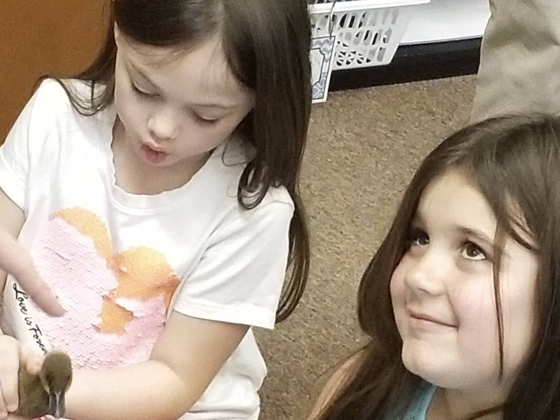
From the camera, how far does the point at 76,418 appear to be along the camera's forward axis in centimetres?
92

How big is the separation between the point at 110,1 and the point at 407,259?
613 mm

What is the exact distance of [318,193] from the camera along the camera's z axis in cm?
164

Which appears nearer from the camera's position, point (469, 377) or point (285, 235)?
point (469, 377)

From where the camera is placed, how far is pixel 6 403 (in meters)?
0.76

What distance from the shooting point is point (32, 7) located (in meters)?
1.39

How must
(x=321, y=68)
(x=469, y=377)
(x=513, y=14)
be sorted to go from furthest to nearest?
(x=321, y=68), (x=513, y=14), (x=469, y=377)

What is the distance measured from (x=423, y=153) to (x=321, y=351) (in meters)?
0.55

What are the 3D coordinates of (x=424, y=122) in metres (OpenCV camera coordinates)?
(0.25, -0.15, 1.87)

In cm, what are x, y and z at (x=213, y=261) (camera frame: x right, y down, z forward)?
(-6, 5, 97)

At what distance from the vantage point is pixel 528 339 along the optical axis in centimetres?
80

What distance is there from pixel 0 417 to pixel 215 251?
0.27 metres

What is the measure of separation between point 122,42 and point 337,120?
955 mm

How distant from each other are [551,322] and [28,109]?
1.74ft

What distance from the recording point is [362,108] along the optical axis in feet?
6.24

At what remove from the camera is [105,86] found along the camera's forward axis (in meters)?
1.03

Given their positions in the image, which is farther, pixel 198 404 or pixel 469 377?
pixel 198 404

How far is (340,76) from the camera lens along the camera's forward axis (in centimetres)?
194

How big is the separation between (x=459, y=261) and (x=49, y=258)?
408 mm

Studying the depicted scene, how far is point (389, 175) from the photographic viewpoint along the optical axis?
1.71 metres

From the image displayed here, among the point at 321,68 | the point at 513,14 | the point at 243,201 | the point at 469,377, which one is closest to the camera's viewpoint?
the point at 469,377

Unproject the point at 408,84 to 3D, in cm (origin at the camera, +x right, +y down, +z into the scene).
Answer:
(24, -23, 200)

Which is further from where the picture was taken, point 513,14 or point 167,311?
point 513,14
